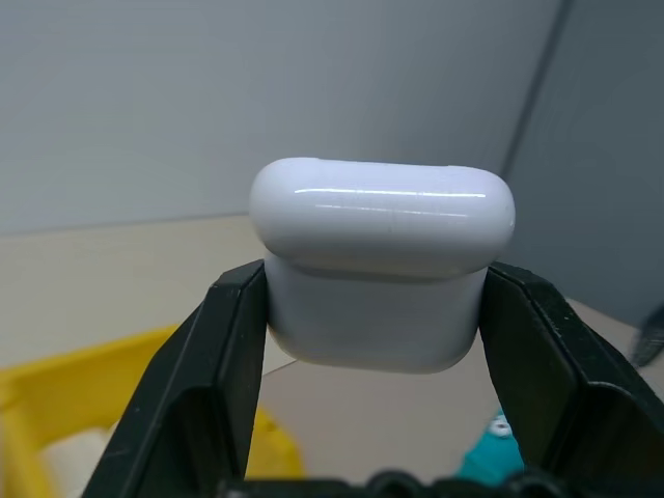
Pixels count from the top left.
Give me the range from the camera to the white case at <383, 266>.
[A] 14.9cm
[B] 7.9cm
[B] 7.9cm
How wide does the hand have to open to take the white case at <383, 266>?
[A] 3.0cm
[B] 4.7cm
[B] 4.7cm
